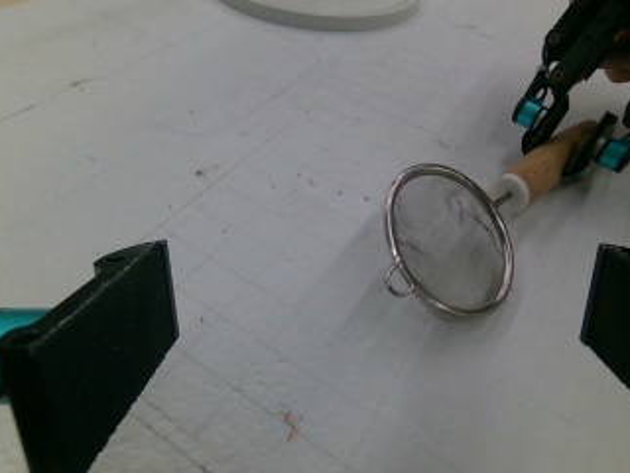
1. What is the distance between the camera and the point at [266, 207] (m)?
The point at [266, 207] has a depth from the camera of 0.217 m.
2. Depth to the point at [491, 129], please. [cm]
The point at [491, 129] appears at a camera distance of 28.4 cm.
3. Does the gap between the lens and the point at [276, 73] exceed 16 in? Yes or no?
no
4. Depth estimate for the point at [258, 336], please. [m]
The distance between the lens and the point at [258, 336] is 0.169 m.
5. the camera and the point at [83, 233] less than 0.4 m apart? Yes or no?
yes
